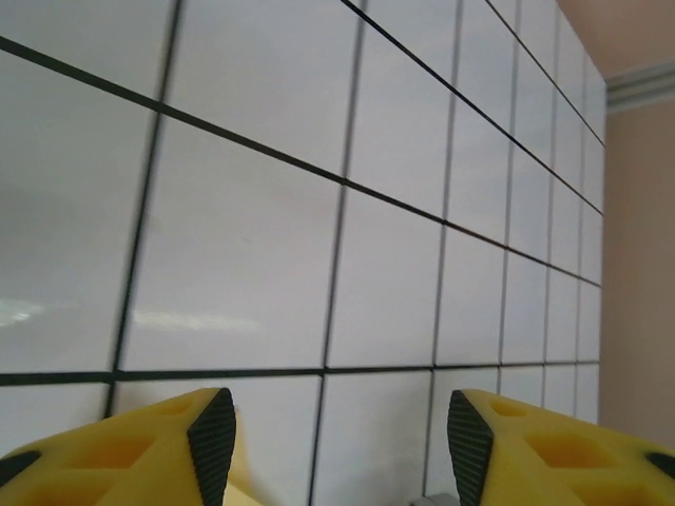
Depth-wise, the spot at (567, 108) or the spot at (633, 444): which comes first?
The spot at (633, 444)

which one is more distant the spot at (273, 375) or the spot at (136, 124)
The spot at (273, 375)

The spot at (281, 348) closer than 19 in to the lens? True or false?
True

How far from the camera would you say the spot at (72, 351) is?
5.4 in

